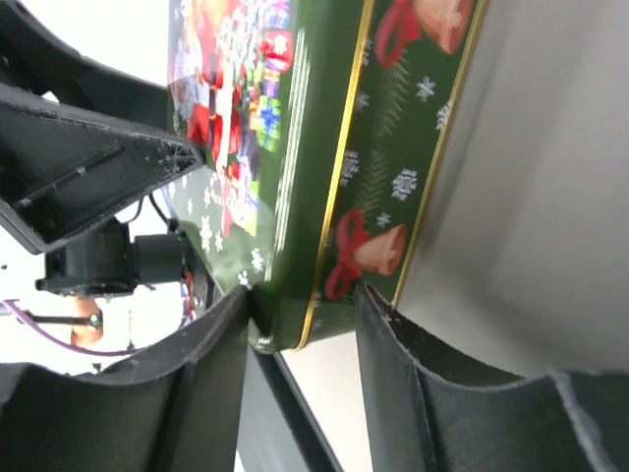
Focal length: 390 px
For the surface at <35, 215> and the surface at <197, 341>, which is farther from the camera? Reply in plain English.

The surface at <35, 215> lies farther out.

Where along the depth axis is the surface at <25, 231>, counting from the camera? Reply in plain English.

Depth: 0.164 m.

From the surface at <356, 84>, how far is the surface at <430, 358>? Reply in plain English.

Around 0.077 m, point to point.

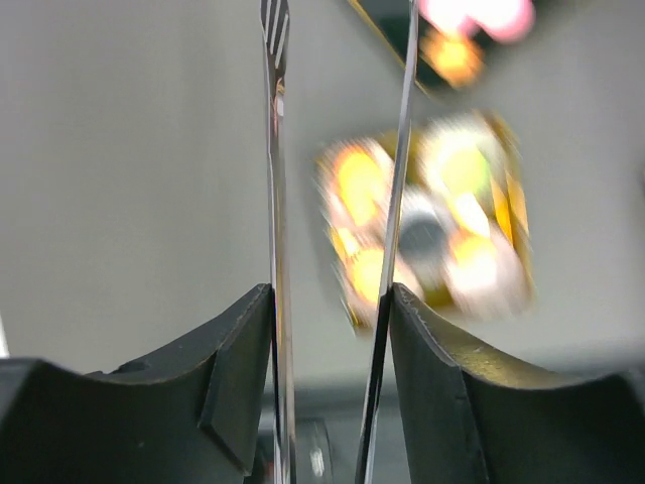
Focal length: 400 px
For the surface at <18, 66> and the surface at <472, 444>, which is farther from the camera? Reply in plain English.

The surface at <18, 66> lies farther out.

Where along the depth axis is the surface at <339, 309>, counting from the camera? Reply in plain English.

Depth: 0.414 m.

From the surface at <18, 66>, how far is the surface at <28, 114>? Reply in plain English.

Around 0.047 m, point to point.

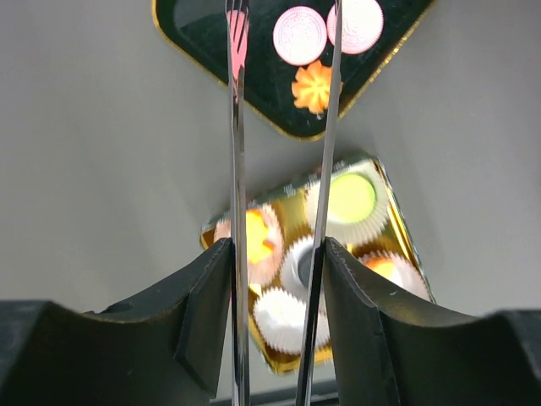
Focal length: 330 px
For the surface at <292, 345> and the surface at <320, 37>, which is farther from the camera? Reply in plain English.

The surface at <292, 345> lies farther out.

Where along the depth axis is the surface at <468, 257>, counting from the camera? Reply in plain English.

Depth: 0.326 m.

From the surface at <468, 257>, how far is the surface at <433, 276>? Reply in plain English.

Around 0.038 m, point to point.

